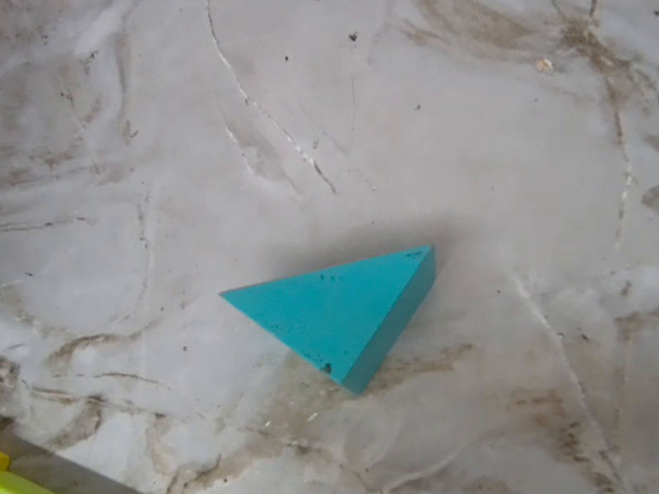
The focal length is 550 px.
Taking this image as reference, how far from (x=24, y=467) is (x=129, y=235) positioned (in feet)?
0.25

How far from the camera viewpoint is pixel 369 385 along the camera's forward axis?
0.521 ft

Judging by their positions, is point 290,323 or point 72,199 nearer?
point 290,323

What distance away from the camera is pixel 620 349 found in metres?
0.15

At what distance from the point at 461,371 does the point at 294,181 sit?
7.9cm

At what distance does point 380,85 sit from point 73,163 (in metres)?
0.11

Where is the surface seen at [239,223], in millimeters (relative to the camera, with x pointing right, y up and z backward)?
(-29, 6, -186)

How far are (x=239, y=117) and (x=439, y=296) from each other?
0.299ft

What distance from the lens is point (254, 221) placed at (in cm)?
18.5

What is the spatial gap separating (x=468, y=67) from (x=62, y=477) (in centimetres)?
17.7

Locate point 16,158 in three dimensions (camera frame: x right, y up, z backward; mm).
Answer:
(-112, 28, -215)

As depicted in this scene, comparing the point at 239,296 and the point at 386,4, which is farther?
the point at 386,4

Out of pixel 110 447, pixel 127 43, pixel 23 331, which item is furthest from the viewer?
pixel 127 43

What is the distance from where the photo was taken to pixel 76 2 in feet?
0.77

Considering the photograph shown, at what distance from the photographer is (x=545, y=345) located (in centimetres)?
15.2

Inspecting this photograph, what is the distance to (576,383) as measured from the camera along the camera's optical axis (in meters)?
0.15

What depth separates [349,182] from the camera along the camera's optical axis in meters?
0.18

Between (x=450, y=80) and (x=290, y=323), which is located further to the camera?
(x=450, y=80)

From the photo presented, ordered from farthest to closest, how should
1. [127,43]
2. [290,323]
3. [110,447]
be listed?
[127,43] → [110,447] → [290,323]

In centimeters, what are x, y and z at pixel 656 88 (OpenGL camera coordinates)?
(10.0, 4.4, -17.2)

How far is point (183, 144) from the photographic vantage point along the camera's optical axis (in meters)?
0.20

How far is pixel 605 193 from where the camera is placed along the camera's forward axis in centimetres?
16.4

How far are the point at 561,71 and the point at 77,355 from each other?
0.18 metres
